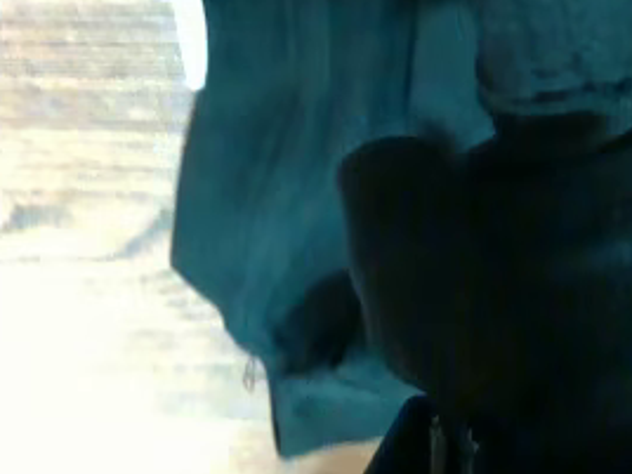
**Question:** the point at (293, 222) or the point at (211, 397) nearer to camera
**Answer:** the point at (293, 222)

**Question:** the point at (347, 17) or the point at (208, 213) nearer to camera
**Answer:** the point at (347, 17)

**Question:** the point at (43, 357) or the point at (142, 145) nearer to camera
**Answer:** the point at (142, 145)

**Question:** Compute the depth of the point at (168, 413) in camera coordinates. Answer in m.
**Answer:** 0.303 m

**Question:** Now find how far the point at (43, 357) is from the point at (168, 413). Answer in m.
**Answer:** 0.050 m

**Question:** How much distance lies between the point at (142, 145) and the point at (211, 397), point to point (m)?
**Answer:** 0.127 m

